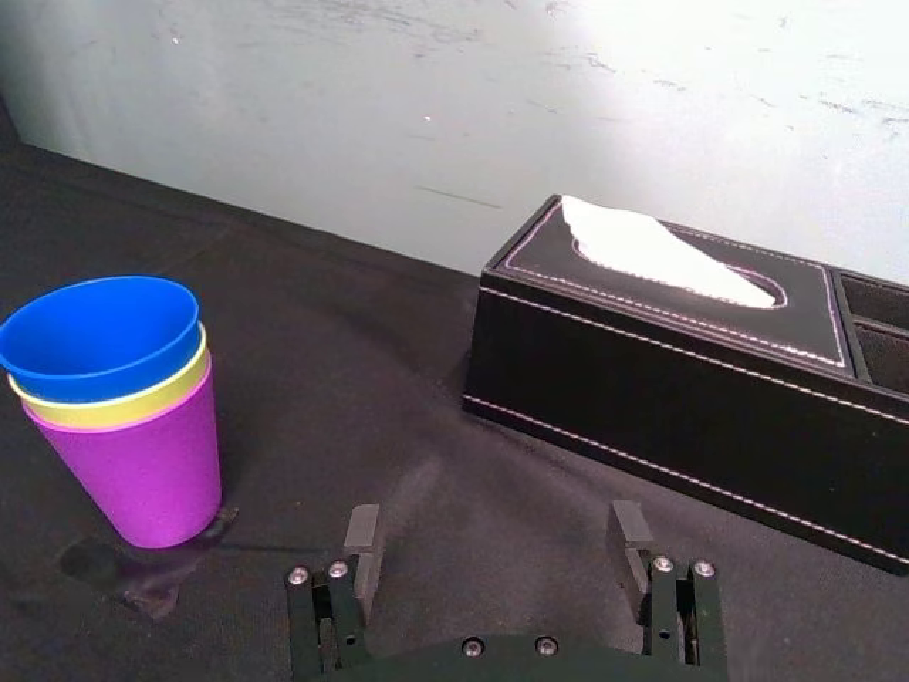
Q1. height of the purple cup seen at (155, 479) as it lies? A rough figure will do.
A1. About 3 in

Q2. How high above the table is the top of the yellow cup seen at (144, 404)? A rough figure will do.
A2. About 4 in

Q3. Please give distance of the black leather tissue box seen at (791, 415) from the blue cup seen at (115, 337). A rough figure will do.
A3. About 12 in

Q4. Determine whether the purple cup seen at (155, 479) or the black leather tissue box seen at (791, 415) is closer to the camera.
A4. The purple cup

